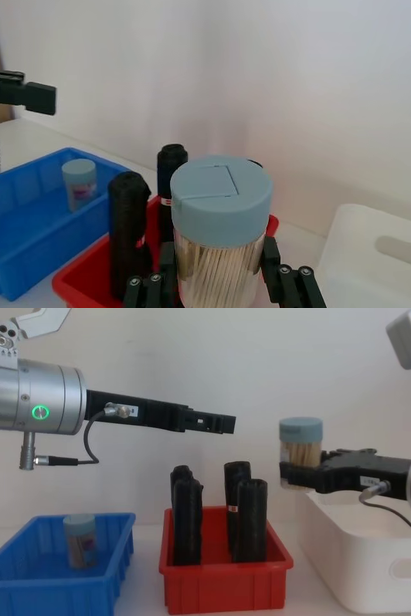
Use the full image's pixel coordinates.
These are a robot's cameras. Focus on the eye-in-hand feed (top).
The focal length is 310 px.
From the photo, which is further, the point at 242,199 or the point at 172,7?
the point at 172,7

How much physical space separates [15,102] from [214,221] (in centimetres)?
16.1

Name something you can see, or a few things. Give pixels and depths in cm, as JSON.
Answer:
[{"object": "tub", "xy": [220, 233], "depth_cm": 12.6}]

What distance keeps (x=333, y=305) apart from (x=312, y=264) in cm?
7.4

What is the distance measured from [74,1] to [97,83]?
159 millimetres

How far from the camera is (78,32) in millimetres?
614

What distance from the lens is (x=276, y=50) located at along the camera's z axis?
0.434 meters

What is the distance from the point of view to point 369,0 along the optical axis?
0.357 meters

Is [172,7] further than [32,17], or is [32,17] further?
[32,17]

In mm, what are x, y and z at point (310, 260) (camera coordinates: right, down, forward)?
(157, 160, 449)

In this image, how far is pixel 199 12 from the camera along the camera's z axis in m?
0.473

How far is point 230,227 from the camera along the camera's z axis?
126 mm

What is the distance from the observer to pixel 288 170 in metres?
0.493

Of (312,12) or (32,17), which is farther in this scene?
(32,17)

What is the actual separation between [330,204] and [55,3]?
25.48 inches

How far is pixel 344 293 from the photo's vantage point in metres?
0.391

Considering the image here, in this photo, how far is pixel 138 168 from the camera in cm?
65.4

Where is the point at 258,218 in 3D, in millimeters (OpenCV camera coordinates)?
(23, 29, 133)
